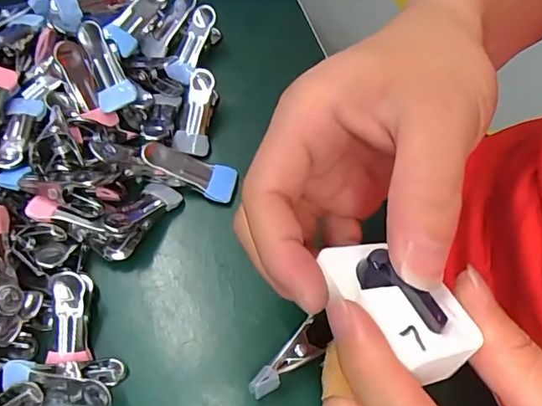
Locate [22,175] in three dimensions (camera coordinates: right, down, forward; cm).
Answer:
(-12.7, -1.4, 25.7)

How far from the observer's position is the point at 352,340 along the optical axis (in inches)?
5.45

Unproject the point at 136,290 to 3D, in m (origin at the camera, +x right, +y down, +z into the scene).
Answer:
(-0.072, 0.048, 0.269)

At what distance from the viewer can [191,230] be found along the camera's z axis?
0.283 meters

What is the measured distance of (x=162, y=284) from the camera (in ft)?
0.884

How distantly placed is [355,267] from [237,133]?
0.170 metres

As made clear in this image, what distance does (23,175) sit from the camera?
0.257m

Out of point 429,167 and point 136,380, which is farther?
point 136,380

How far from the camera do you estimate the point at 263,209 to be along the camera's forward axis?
168 mm

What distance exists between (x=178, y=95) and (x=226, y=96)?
3.0 cm

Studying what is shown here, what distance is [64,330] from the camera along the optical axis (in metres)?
0.242

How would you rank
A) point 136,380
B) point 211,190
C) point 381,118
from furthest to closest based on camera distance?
1. point 211,190
2. point 136,380
3. point 381,118

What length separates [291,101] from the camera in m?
0.181

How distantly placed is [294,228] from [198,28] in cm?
20.6

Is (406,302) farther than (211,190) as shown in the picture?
No

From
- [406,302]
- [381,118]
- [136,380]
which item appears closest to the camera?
[406,302]

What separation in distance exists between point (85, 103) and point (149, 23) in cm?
7.3

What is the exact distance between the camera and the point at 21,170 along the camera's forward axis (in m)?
0.259

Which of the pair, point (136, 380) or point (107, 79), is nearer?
point (136, 380)

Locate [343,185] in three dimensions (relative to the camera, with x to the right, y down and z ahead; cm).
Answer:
(3.1, -0.7, 20.7)

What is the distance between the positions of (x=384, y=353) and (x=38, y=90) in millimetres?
259

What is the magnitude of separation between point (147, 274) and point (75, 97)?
11.2cm

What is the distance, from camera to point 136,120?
1.024 ft
